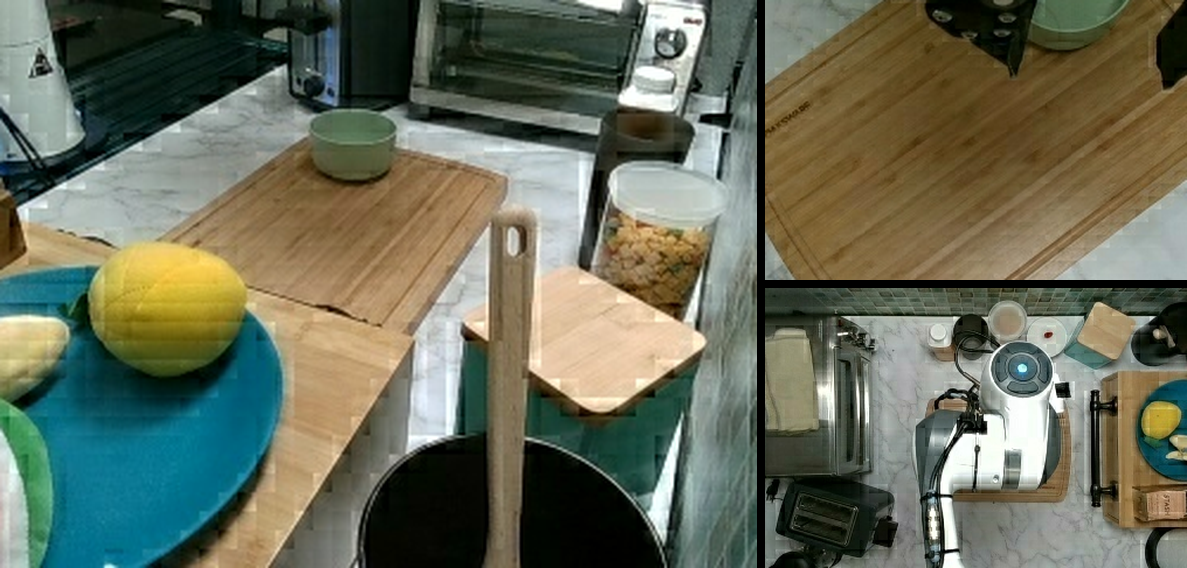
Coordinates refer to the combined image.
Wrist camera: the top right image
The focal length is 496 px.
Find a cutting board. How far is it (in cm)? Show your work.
Location: (968, 195)
Edge pixels: (883, 2), (1078, 256)
Size in pixels = √((1078 - 883)² + (256 - 2)²) = 320 px
Real size ≈ 29.3 cm
Distance from the camera = focal length · real size / size in pixels = 496 · 29.3 / 320 = 45.4 cm
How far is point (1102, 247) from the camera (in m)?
0.436
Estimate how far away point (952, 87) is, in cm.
44.9
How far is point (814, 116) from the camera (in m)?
0.449
